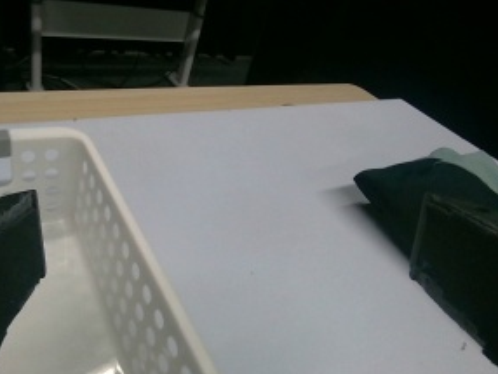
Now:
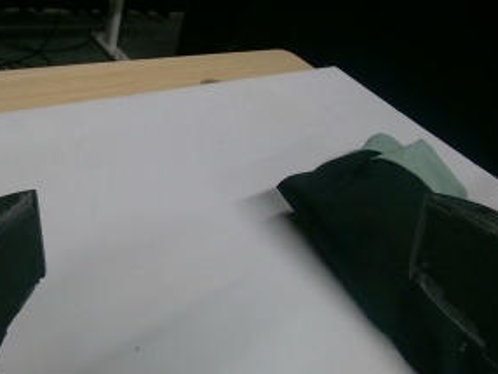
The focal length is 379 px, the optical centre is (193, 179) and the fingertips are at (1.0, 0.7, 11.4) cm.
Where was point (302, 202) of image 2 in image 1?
[376, 190]
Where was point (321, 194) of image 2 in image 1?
[392, 184]
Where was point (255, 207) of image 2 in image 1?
[333, 197]
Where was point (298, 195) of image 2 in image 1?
[372, 184]
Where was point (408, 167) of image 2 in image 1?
[468, 169]
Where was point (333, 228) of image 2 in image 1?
[402, 210]
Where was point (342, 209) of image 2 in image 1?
[410, 195]
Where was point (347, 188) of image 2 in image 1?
[414, 181]
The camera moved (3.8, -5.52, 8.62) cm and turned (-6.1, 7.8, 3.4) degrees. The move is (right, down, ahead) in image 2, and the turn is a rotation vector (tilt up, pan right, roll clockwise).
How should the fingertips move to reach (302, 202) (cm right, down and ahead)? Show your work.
Match in image 1: (376, 190)
Lens distortion: small
Without the rotation = (376, 190) rotated by (6.1, -7.8, -3.4) degrees = (316, 141)
Disparity in y = 141 - 202 = -61 px
Pixels from centre = 141 - 179 = -38 px
Depth = (focal length * move down - pixels from centre * move ahead) / disparity = (379 * (-5.52) - (-38) * 8.62) / (-61) = (-2092.08 - (-327.56)) / (-61) = -1764.52 / (-61) = 28.9 cm
Right of the camera = (x - centre x) * depth / focal length = (302 - 193) * 28.9 / 379 = 8.3 cm
Down from the camera = (y - centre y) * depth / focal length = (202 - 179) * 28.9 / 379 = 1.8 cm
Offset = (right, down, depth) - fingertips = (8.3, 1.8, 28.9) - (1.0, 0.7, 11.4) = (7.3, 1.1, 17.5) cm
Between the fingers? no
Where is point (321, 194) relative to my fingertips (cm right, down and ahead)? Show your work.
Match in image 1: (392, 184)
Lens distortion: small
Without the rotation = (392, 184) rotated by (6.1, -7.8, -3.4) degrees = (330, 135)
Disparity in y = 135 - 194 = -59 px
Pixels from centre = 135 - 179 = -44 px
Depth = (focal length * move down - pixels from centre * move ahead) / disparity = (379 * (-5.52) - (-44) * 8.62) / (-59) = (-2092.08 - (-379.28)) / (-59) = -1712.8 / (-59) = 29.0 cm
Right of the camera = (x - centre x) * depth / focal length = (321 - 193) * 29.0 / 379 = 9.8 cm
Down from the camera = (y - centre y) * depth / focal length = (194 - 179) * 29.0 / 379 = 1.1 cm
Offset = (right, down, depth) - fingertips = (9.8, 1.1, 29.0) - (1.0, 0.7, 11.4) = (8.8, 0.4, 17.6) cm
Between the fingers? no
